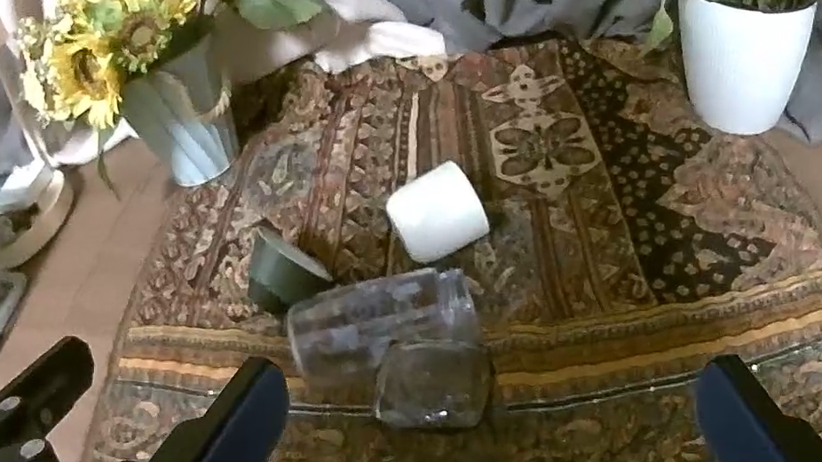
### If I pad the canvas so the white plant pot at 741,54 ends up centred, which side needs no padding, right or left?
left

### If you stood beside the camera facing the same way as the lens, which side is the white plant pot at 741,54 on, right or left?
right

